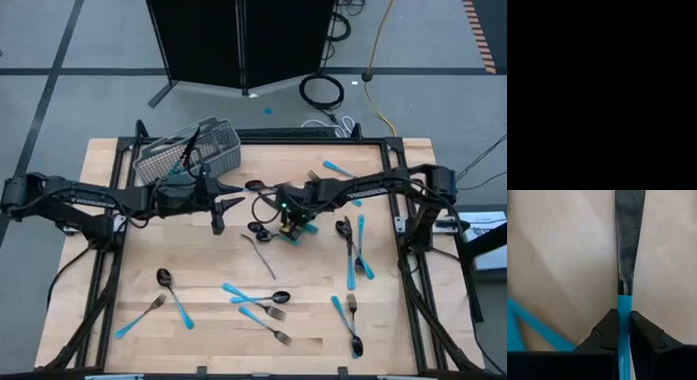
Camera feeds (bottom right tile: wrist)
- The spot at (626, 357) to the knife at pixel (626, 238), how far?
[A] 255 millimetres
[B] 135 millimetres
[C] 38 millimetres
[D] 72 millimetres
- D
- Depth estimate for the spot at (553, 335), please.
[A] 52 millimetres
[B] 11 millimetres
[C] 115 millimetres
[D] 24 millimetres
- C
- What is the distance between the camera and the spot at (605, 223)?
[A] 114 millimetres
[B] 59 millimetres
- A
